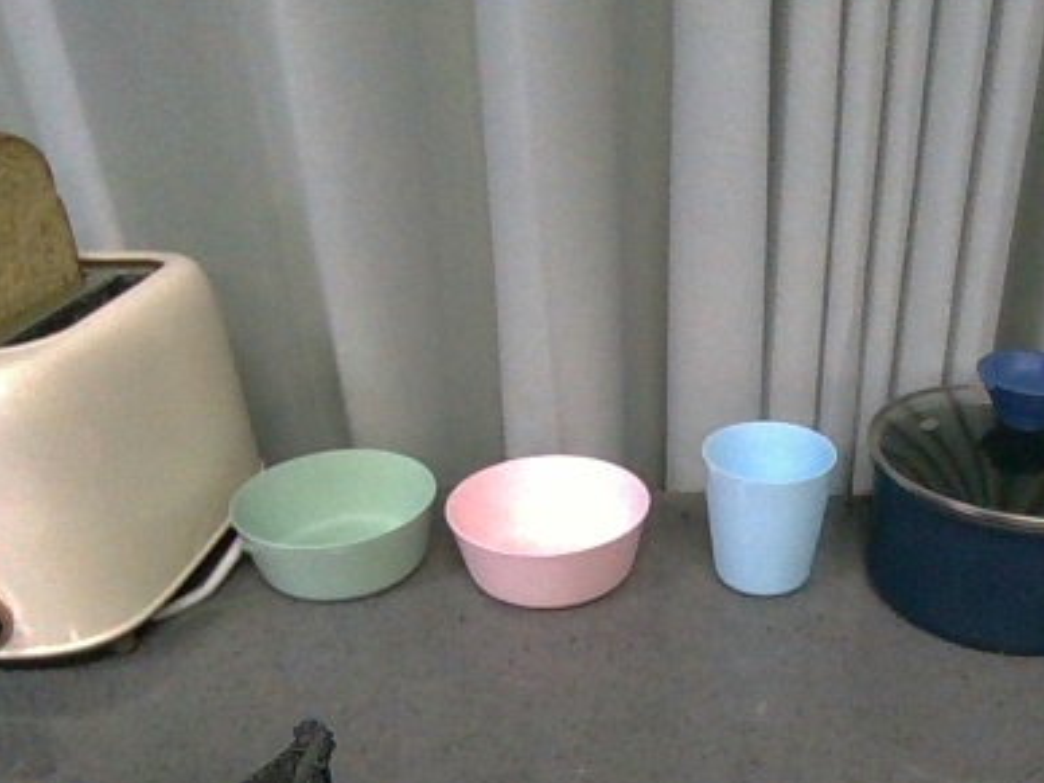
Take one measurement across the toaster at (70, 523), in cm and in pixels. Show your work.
Actual span ≈ 15.7 cm
Endpoints: (6, 336), (111, 642)
Span in the image = √((111 - 6)² + (642 - 336)²) = 324 px
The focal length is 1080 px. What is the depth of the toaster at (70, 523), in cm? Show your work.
Depth = focal length · actual span / span in the image = 1080 · 15.7 / 324 = 52.3 cm
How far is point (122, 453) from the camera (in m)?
0.542
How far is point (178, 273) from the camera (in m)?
0.610
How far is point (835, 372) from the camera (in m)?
0.680
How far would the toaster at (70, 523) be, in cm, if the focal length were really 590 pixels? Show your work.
Depth = focal length · actual span / span in the image = 590 · 15.7 / 324 = 28.6 cm
